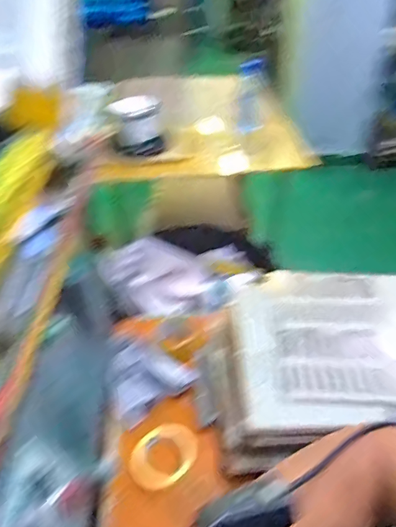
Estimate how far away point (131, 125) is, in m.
1.274
